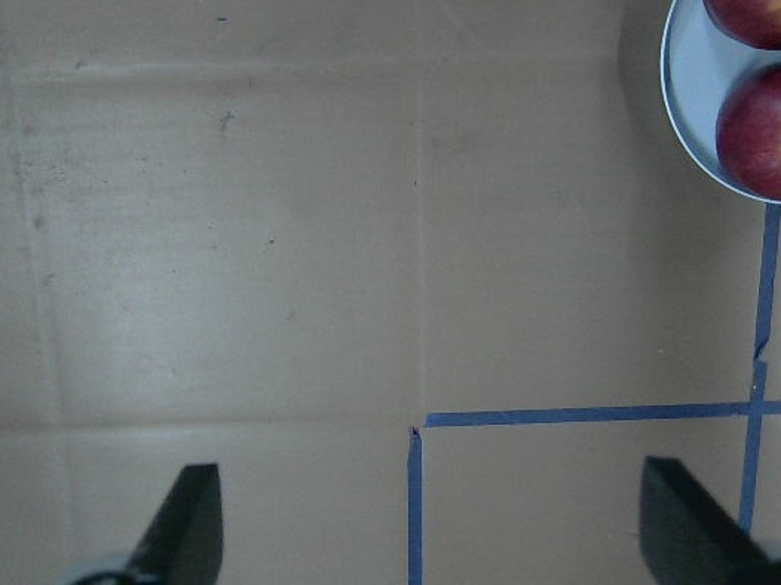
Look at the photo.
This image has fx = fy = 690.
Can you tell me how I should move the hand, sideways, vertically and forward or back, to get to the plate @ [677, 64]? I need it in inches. 6.8 to the right, 5.3 up and 10.9 forward
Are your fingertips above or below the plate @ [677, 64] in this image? below
